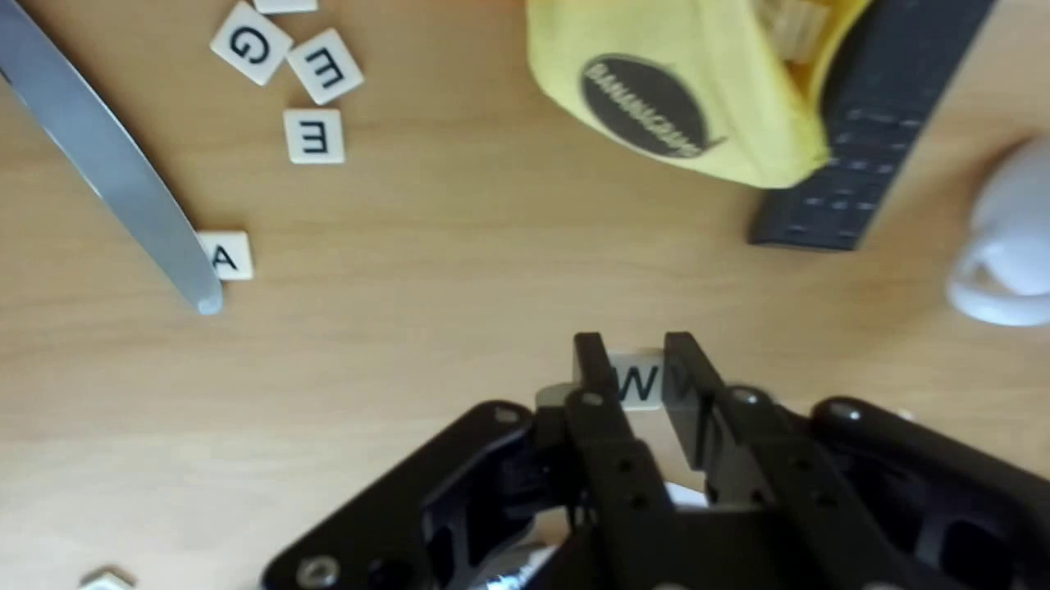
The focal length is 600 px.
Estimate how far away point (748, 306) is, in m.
0.285
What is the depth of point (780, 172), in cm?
21.3
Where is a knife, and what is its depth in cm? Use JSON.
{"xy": [113, 170], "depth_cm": 20.5}
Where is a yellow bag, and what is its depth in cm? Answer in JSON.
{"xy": [730, 82], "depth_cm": 18.5}
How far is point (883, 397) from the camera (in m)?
0.332
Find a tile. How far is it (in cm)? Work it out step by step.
Location: (233, 260)
Opposite edges: (208, 256), (252, 254)
Apparent span = sqrt((252 - 208)^2 + (256 - 254)^2) = 44 px
Real span ≈ 1.6 cm
Depth = focal length * real span / apparent span = 600 * 1.6 / 44 = 21.8 cm
